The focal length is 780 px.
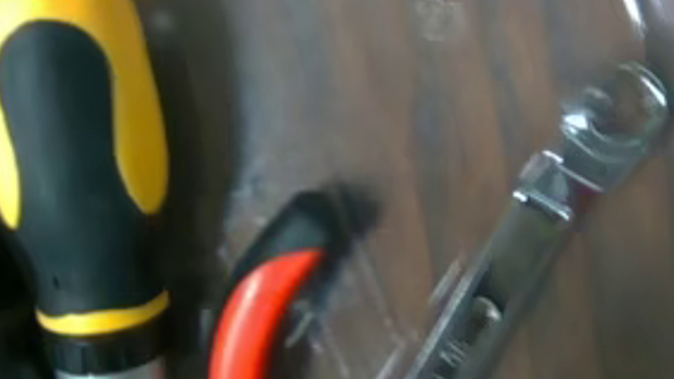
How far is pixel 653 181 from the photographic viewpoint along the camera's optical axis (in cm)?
16.0

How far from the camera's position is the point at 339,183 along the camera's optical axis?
16.0cm

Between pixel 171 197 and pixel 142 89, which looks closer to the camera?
pixel 142 89

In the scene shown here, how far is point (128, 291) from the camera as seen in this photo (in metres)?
0.14

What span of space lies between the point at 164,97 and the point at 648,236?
0.334ft

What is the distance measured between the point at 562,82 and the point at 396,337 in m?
0.06

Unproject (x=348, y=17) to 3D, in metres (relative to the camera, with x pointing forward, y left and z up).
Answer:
(0.156, -0.002, 0.033)

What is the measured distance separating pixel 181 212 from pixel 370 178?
0.129ft

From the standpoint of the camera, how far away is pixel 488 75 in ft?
0.52

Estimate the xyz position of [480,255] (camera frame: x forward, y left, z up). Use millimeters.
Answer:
(162, -29, -14)

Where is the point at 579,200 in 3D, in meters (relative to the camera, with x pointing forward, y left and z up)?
(0.161, -0.049, -0.003)

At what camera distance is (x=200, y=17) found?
155 mm

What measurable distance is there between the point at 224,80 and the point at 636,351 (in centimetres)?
10.3

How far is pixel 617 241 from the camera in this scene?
0.530 feet

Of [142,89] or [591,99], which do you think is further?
[591,99]

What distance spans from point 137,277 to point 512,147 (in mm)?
78

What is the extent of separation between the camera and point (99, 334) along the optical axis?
0.13 meters

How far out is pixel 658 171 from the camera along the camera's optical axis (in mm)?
160

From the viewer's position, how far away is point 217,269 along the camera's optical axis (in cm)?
16.1

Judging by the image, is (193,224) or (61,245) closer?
(61,245)
